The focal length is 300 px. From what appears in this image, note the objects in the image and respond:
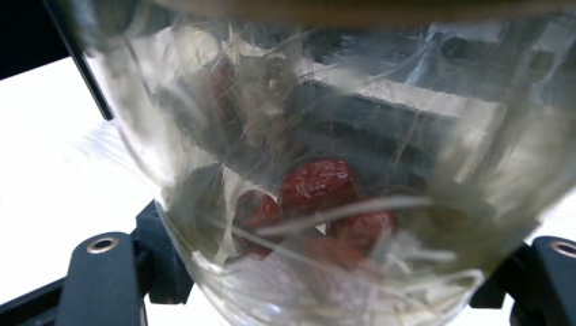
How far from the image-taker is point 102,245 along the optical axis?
0.209 ft

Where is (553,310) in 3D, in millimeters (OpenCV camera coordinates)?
(46, 25, 50)

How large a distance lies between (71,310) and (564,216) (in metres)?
0.325

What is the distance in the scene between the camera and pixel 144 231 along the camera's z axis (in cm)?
6.8

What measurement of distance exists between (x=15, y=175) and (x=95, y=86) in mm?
121

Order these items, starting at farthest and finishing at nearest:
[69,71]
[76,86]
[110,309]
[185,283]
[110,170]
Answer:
[69,71], [76,86], [110,170], [185,283], [110,309]

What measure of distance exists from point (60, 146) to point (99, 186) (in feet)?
0.322

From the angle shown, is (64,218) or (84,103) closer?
(64,218)

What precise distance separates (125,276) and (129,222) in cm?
22.4

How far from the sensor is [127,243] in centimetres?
6.3

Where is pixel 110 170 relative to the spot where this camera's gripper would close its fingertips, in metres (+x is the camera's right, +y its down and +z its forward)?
(-0.187, 0.001, 0.184)

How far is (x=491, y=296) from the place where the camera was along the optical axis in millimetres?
70

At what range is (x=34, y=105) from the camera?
39.1 cm

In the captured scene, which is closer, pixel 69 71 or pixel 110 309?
pixel 110 309

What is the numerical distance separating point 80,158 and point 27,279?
0.137 meters

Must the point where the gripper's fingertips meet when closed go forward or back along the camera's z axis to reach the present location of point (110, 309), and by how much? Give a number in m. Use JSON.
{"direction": "back", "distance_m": 0.065}

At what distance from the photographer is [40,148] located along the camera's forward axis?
12.76 inches

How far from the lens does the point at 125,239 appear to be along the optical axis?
0.064m

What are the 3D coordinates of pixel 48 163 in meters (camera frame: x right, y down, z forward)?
(-0.249, 0.001, 0.305)

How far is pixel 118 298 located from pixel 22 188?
0.323m

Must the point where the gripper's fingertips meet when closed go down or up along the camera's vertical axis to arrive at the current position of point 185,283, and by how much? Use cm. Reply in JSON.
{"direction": "down", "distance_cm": 2.3}

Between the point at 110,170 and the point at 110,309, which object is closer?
the point at 110,309

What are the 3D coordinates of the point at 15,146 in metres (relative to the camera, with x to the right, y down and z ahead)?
(-0.305, -0.019, 0.329)

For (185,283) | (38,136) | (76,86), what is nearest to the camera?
(185,283)

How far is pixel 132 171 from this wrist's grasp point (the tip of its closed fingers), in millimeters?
244

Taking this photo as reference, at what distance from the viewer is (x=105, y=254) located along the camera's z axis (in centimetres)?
5.9

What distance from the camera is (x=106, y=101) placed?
0.351 metres
